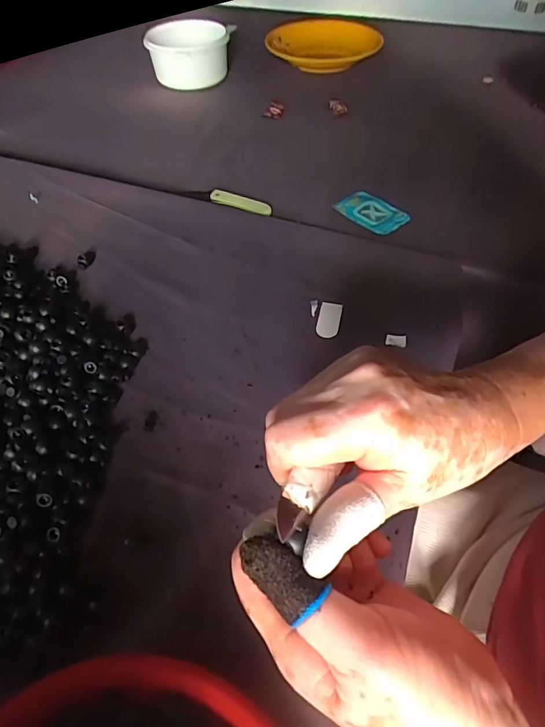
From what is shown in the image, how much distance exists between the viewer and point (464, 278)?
0.542 meters

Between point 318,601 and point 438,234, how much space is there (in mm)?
748

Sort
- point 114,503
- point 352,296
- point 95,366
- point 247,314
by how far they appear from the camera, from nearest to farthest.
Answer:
point 114,503, point 95,366, point 247,314, point 352,296

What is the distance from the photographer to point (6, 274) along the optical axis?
0.492 metres

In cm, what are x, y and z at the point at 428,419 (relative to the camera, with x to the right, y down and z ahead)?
(6.8, 2.4, 19.3)

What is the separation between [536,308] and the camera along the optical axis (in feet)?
1.786

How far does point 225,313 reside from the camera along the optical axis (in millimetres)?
486

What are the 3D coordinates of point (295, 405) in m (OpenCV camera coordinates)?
(0.011, 0.019, 0.204)

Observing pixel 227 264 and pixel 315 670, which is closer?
pixel 315 670

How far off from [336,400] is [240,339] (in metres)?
0.274

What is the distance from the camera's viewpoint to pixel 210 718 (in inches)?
10.48

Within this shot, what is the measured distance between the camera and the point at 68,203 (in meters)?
0.606

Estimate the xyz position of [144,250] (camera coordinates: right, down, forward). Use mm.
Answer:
(-155, -136, 538)

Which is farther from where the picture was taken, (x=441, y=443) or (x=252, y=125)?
(x=252, y=125)

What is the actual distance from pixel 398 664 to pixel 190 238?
504 millimetres

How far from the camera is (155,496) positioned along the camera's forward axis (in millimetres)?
363

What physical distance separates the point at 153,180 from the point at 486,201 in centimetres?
54.7

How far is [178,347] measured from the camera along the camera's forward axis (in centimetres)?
45.9

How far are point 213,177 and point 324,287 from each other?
29.0 centimetres

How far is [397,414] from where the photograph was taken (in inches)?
7.24

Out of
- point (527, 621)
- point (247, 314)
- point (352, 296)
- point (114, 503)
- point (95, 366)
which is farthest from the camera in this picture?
point (352, 296)

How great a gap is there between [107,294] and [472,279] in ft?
1.421

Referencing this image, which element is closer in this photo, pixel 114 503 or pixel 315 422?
pixel 315 422
